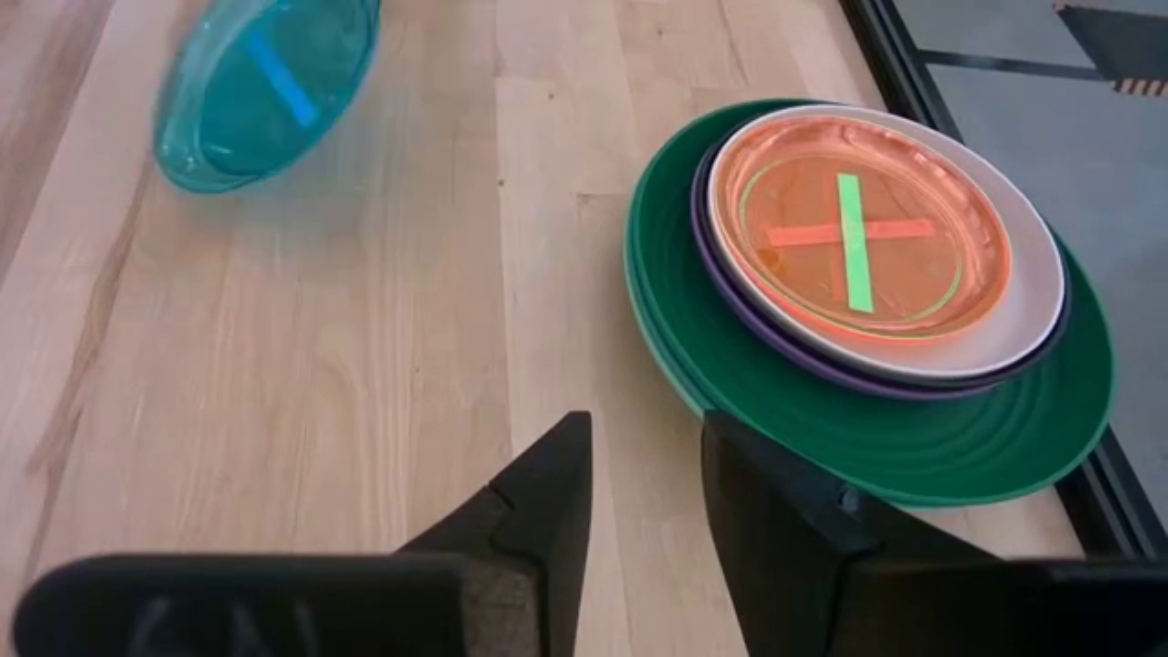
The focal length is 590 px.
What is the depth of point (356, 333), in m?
0.300
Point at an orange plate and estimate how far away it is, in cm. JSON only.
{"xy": [858, 218], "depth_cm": 32.8}
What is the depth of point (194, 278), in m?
0.299
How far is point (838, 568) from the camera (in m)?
0.058
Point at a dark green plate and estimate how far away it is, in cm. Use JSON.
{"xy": [966, 438], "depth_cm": 27.4}
